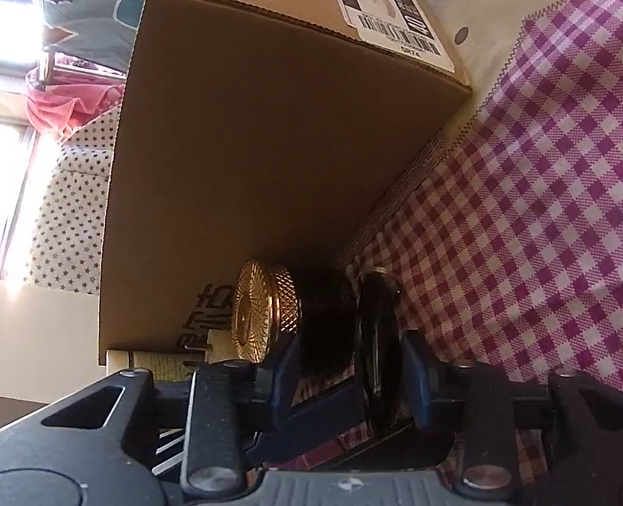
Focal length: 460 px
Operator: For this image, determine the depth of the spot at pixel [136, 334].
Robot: approximately 27.2 cm
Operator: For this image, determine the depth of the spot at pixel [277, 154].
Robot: approximately 15.8 cm
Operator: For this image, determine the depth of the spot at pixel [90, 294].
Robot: approximately 107.8 cm
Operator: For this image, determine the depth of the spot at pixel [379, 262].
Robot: approximately 18.6 cm
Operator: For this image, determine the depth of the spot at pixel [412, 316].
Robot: approximately 16.1 cm
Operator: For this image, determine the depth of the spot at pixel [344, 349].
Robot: approximately 19.9 cm
